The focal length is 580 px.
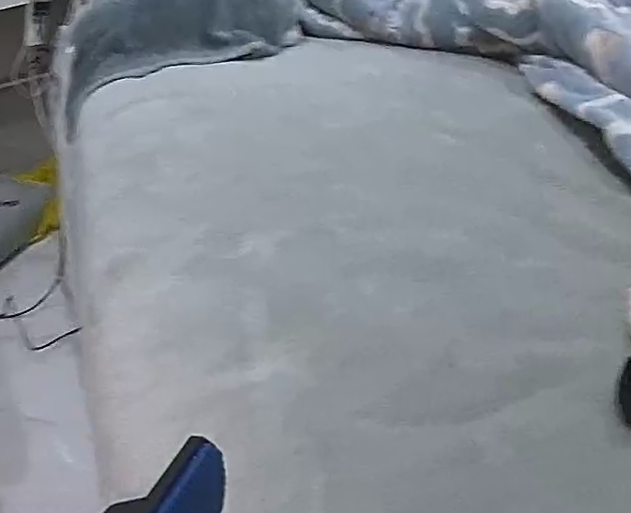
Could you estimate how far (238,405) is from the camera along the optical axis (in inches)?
10.50

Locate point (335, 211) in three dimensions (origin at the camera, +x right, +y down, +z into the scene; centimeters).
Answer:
(1.4, -3.3, 41.9)

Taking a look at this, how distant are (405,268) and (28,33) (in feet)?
4.215

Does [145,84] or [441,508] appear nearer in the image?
[441,508]

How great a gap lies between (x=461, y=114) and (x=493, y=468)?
1.575ft

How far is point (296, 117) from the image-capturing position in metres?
0.602

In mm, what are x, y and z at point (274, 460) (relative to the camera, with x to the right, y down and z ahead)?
(-20, 86, 237)

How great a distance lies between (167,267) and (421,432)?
0.210 metres

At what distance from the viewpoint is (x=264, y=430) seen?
0.252m

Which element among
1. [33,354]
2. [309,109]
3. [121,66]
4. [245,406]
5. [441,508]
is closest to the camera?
[441,508]

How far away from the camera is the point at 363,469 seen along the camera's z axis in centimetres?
22.6

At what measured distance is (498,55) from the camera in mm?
890

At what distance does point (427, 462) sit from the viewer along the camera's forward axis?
22.6 cm

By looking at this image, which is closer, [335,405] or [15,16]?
[335,405]

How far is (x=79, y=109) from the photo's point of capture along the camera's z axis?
83.0 centimetres

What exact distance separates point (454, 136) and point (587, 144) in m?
0.145

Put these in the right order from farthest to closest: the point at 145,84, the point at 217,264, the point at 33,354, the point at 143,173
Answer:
the point at 33,354
the point at 145,84
the point at 143,173
the point at 217,264

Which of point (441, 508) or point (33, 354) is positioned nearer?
point (441, 508)

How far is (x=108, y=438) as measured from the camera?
302 millimetres

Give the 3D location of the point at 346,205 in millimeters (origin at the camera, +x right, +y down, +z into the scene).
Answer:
(22, -37, 425)

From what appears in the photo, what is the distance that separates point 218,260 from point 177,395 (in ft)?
0.374

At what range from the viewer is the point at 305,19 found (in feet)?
3.371

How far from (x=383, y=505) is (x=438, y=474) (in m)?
0.028
